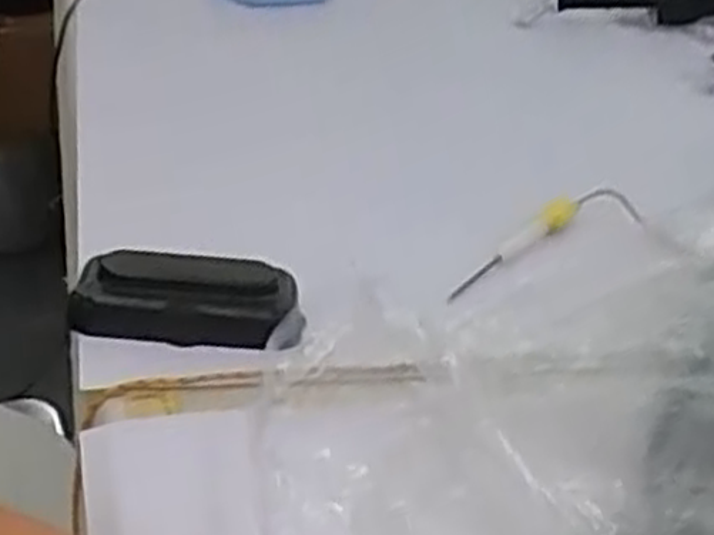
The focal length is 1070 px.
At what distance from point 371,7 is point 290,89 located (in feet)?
0.381

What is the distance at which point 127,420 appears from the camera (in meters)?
0.448

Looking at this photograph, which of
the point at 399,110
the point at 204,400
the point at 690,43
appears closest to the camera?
the point at 204,400

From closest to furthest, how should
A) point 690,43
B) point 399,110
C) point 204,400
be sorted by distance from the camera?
point 204,400, point 690,43, point 399,110

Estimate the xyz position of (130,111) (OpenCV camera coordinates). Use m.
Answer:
(-0.235, -0.161, 1.098)

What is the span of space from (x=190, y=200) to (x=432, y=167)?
0.259 metres

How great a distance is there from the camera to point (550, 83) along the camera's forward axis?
1.028 m

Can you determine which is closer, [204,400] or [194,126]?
[204,400]

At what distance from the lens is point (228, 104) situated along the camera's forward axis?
3.583 ft

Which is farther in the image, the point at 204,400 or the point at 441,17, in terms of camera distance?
the point at 441,17

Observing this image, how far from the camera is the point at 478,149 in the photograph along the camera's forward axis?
3.574 ft

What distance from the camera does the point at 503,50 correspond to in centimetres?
100.5

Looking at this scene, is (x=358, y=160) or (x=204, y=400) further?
(x=358, y=160)

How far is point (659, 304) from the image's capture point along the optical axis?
44.5 cm

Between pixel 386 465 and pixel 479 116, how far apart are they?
0.695 metres

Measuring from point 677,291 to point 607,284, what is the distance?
45 mm

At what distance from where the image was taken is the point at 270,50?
1061 mm

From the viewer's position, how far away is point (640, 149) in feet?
3.437

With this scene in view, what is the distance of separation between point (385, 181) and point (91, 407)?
68.4 centimetres

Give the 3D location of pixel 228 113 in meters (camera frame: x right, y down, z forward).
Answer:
(-0.132, -0.158, 1.096)

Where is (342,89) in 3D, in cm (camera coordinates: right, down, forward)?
(-1.4, -17.7, 106.6)

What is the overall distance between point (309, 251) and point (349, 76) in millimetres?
197

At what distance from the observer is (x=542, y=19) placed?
985mm
